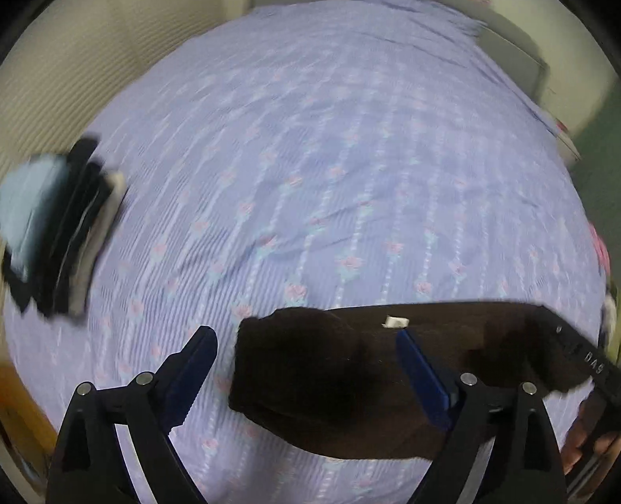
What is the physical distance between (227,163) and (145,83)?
555 millimetres

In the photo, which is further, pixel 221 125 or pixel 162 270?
pixel 221 125

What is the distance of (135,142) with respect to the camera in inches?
14.52

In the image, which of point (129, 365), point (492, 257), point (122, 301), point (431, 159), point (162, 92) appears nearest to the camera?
point (129, 365)

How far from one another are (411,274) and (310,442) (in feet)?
0.755

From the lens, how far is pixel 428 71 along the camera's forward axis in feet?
1.745

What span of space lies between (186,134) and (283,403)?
0.448m

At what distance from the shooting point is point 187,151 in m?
0.353

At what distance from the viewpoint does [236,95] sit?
16.06 inches

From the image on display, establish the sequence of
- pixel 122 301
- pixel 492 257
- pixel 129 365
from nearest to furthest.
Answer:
pixel 129 365
pixel 122 301
pixel 492 257

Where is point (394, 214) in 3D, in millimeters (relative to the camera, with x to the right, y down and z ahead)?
(116, -52, 319)

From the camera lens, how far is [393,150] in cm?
36.4

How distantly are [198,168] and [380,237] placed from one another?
0.954ft

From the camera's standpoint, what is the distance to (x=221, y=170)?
1.103 feet

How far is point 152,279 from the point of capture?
277 millimetres

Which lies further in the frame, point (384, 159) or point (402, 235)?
point (384, 159)

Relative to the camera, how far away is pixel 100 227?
277 mm

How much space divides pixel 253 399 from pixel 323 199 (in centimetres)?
25.3

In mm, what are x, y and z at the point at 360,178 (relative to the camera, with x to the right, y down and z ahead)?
(72, -107, 335)

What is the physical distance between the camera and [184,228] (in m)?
0.302

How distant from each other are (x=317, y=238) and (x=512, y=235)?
0.362m

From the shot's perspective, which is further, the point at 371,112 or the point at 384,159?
the point at 371,112

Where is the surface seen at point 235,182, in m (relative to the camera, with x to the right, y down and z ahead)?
(-0.107, -0.101, 0.329)
